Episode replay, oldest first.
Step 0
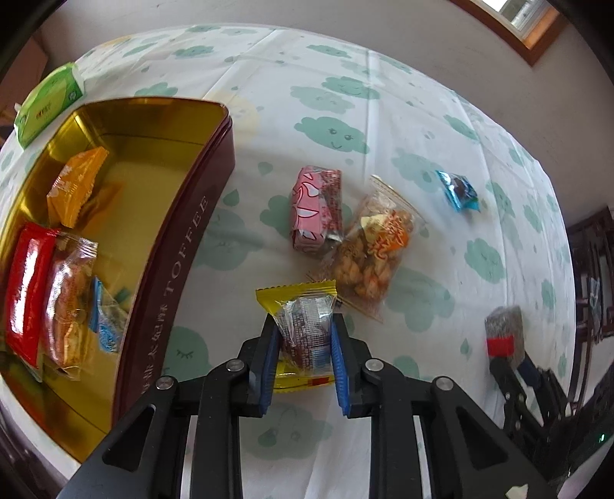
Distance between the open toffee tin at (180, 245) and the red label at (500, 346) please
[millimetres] 252
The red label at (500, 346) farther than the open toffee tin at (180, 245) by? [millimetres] 30
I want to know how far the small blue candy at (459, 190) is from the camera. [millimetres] 176
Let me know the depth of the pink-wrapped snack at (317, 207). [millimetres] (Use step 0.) 128
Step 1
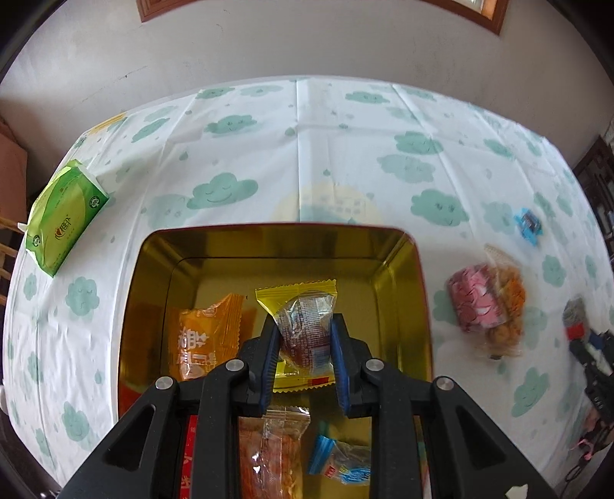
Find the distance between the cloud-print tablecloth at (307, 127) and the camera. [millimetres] 247
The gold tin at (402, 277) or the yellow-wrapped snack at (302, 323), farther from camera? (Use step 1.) gold tin
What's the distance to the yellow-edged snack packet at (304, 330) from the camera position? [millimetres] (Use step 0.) 105
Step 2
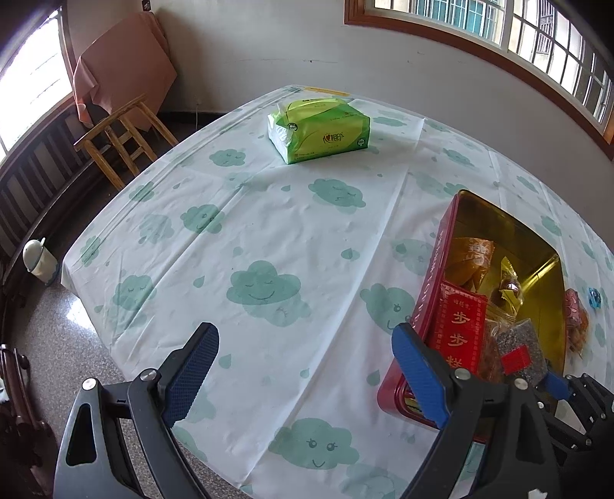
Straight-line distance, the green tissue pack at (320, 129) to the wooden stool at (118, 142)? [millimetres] 935
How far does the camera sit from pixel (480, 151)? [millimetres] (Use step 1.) 246
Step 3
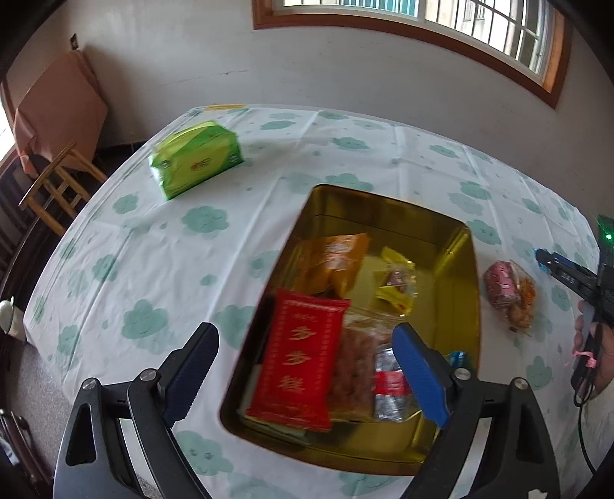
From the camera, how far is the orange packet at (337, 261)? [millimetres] 199
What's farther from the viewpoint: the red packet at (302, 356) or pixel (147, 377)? red packet at (302, 356)
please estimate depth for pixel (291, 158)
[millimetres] 345
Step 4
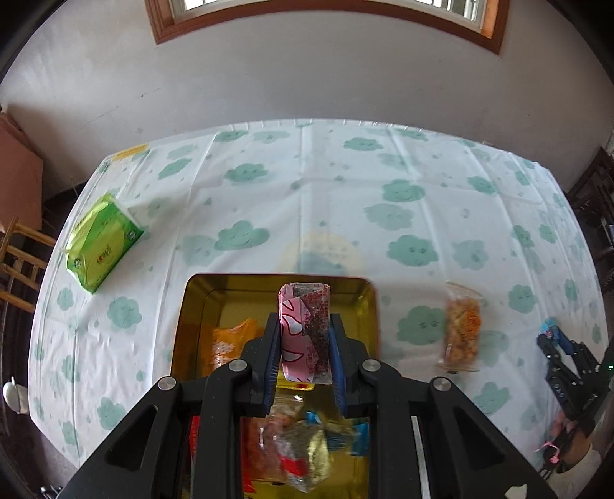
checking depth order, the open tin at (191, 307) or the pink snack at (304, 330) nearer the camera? pink snack
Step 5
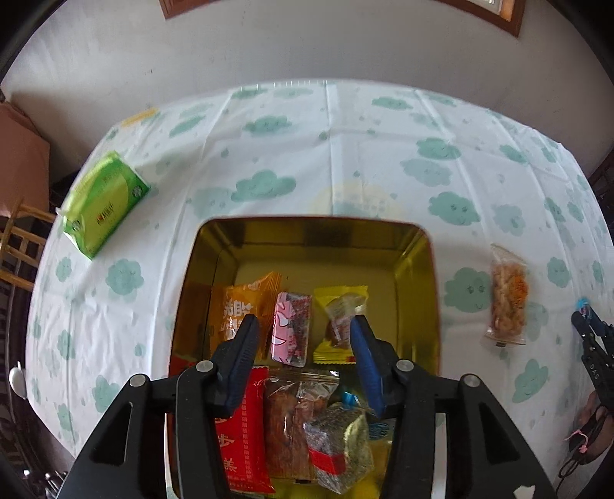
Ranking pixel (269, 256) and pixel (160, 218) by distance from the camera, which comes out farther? pixel (160, 218)
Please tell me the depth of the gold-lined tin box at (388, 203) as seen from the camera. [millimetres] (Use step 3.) 229
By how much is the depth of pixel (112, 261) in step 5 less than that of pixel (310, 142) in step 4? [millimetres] 144
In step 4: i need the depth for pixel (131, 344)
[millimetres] 223
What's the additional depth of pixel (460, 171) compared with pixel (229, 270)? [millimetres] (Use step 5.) 32
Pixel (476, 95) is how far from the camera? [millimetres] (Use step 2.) 657
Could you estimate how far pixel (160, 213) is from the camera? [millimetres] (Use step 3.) 290
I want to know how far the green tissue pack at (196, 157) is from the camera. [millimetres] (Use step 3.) 288
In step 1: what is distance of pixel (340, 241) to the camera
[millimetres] 149
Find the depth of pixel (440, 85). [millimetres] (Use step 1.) 754
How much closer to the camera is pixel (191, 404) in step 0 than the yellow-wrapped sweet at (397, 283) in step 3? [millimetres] 139
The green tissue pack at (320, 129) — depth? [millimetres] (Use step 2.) 287
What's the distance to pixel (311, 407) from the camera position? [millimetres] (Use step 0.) 126
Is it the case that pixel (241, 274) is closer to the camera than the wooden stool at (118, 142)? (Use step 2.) Yes.
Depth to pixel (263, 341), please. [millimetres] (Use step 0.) 91
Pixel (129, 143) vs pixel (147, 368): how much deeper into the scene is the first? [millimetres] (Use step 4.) 786
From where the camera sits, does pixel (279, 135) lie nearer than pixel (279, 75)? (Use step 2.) Yes.
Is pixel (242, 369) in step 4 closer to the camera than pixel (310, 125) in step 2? Yes.
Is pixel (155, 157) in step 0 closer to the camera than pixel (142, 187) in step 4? Yes.
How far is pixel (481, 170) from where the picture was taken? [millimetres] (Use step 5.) 239
